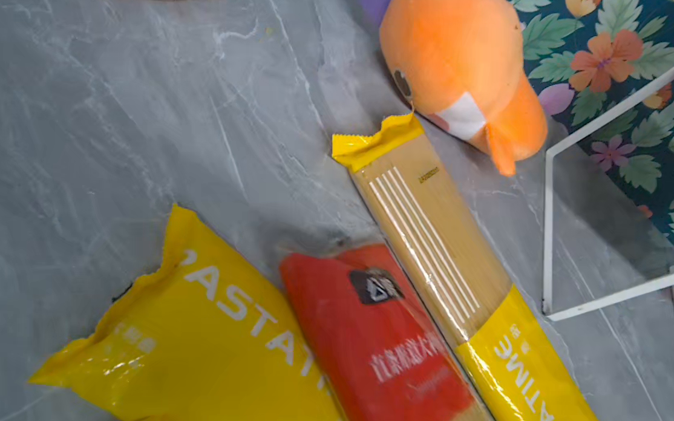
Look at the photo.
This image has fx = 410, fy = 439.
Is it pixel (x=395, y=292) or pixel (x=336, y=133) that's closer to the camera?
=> pixel (x=395, y=292)
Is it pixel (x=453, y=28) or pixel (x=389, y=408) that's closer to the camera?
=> pixel (x=389, y=408)
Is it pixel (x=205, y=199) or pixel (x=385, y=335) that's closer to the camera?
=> pixel (x=385, y=335)
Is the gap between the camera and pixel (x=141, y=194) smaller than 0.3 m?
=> yes
